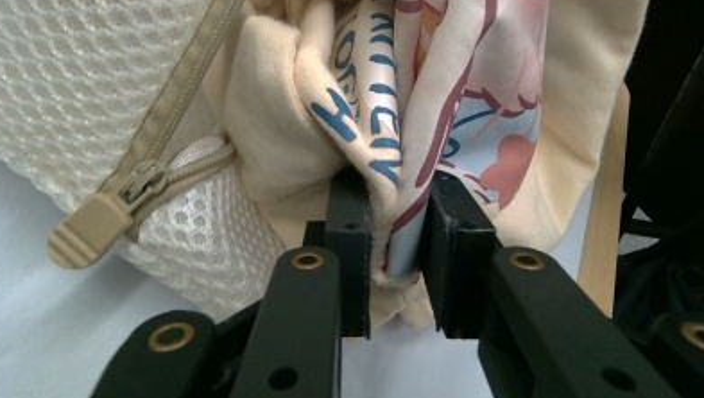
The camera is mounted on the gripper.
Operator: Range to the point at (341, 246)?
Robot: 74 mm
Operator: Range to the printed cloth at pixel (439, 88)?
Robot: 81 mm
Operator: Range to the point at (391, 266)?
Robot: 92 mm
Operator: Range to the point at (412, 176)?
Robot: 85 mm
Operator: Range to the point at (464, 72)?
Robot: 82 mm
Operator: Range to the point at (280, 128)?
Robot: 89 mm
